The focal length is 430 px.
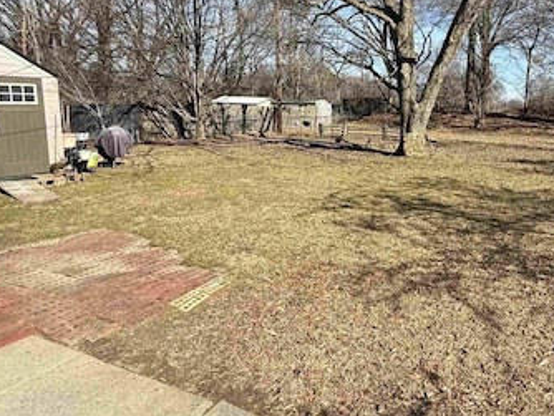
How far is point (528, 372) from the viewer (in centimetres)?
246

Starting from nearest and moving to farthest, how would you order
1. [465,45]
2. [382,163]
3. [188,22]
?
1. [382,163]
2. [188,22]
3. [465,45]

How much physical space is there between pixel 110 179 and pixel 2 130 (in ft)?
8.02

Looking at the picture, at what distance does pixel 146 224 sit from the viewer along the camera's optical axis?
6.35 metres

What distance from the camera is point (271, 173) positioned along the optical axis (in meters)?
10.1

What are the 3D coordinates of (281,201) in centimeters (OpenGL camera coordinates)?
(14, 14, -723)

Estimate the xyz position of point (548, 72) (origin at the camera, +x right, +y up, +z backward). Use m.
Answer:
(15.84, 7.90, -21.76)

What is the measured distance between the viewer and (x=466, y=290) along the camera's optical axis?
11.6ft

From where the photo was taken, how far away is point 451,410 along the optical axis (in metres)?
2.28

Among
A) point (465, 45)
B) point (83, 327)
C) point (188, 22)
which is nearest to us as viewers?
point (83, 327)

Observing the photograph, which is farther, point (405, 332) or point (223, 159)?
point (223, 159)

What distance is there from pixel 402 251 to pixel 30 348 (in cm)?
316

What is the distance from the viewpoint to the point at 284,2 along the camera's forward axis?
1237 centimetres

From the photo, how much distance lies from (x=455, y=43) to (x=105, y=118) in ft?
43.9

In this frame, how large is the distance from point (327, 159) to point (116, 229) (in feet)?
22.9

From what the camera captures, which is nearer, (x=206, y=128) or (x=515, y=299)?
(x=515, y=299)

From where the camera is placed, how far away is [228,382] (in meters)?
2.78

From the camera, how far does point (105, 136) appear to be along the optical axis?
11515mm

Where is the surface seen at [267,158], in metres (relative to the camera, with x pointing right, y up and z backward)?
(-0.14, 1.49, -12.75)

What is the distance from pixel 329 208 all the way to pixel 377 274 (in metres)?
2.68

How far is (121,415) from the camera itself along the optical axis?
2.59 meters

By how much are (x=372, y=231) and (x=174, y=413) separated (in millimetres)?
3377

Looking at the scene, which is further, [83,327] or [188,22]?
[188,22]
